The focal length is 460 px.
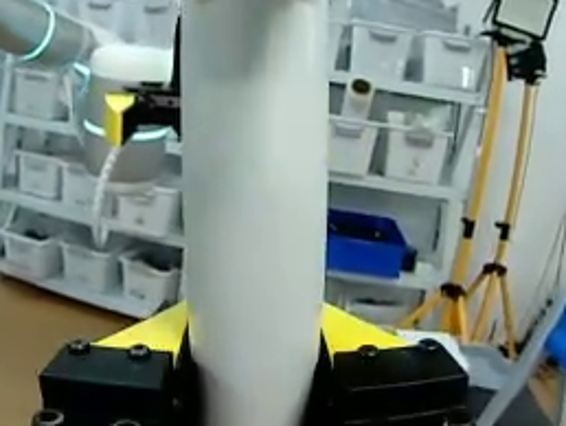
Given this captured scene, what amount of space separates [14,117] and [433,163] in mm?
2051

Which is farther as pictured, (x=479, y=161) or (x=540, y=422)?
(x=479, y=161)

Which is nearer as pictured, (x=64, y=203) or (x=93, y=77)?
(x=93, y=77)

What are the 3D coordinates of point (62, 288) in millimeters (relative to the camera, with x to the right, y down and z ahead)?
(-1142, 432, 2227)

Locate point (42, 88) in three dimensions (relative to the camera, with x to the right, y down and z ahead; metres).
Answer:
(-1.208, -0.591, 2.043)

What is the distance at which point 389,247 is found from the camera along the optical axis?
1928 millimetres

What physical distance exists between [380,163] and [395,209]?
56.2cm

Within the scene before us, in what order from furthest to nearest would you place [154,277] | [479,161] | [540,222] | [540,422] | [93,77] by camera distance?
[540,222], [154,277], [479,161], [540,422], [93,77]

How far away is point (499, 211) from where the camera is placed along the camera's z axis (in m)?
2.390

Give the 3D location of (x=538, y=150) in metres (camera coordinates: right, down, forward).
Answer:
(1.459, -0.302, 2.338)

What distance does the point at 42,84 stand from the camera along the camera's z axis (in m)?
2.036

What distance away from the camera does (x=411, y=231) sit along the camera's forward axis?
8.197 ft

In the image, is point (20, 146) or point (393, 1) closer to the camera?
point (393, 1)

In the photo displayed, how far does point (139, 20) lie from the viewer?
1.943 metres

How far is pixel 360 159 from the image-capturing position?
1.886 meters

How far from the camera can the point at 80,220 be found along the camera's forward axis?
6.960 feet

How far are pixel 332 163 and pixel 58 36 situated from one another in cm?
138.4

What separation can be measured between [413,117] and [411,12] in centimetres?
82.4

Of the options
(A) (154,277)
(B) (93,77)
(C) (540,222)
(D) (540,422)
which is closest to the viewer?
(B) (93,77)

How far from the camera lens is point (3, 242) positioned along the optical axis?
89.41 inches

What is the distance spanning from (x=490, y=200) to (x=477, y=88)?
0.779 meters

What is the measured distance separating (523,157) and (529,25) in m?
0.646

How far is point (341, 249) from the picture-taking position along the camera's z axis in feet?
6.387
